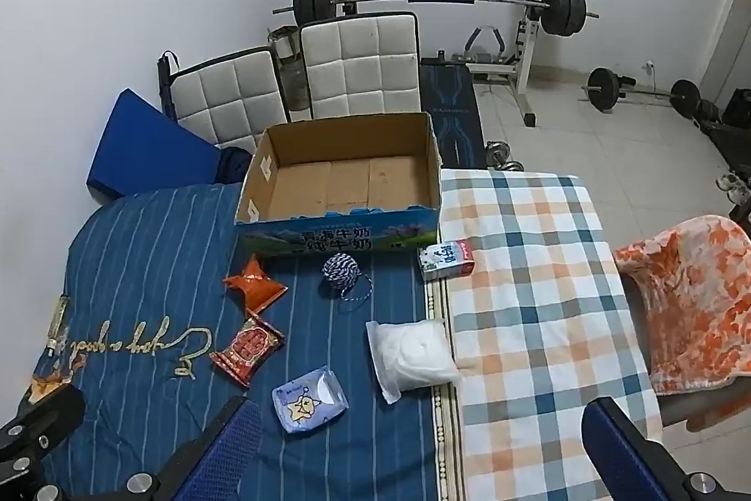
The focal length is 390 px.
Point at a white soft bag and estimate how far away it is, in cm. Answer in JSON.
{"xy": [415, 356], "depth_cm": 52.1}
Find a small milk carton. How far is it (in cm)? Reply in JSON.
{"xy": [447, 259], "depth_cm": 63.0}
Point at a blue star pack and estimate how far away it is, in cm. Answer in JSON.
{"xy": [309, 401], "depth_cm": 51.7}
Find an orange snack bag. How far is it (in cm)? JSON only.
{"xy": [254, 284], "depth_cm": 60.0}
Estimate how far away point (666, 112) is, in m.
2.22
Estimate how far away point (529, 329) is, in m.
0.59
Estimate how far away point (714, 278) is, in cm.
60.0
